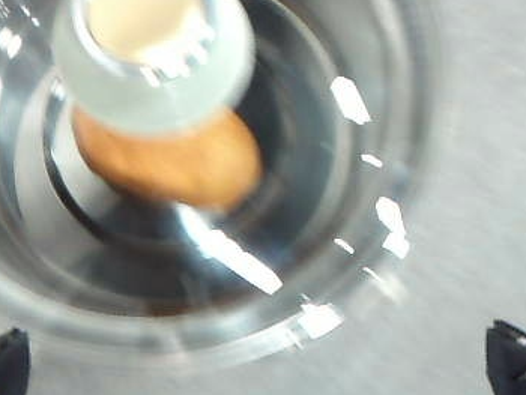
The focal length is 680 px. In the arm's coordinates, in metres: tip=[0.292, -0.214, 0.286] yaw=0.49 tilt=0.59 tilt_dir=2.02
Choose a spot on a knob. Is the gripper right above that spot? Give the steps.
Knob: at (154, 35)
Going straight down, the gripper lands at: (252, 359)
Error right in the image ≈ -0.032 m
Error up in the image ≈ 0.103 m
Image right, in the arm's axes = (cos(yaw), sin(yaw)) = (cos(0.49), sin(0.49)) = (0.882, 0.471)
Image up, in the arm's axes = (-sin(yaw), cos(yaw)) = (-0.471, 0.882)
Move = error right × image right + error up × image up = -0.032 × (0.882, 0.471) + 0.103 × (-0.471, 0.882) = (-0.077, 0.076) m
Goal = tip + move = (0.292, -0.214) + (-0.077, 0.076) = (0.215, -0.138) m
Distance to move = √((-0.077)² + 0.076²) = 0.108 m
Lined up (within 0.02 m)? 0.108 ≥ 0.02, so no
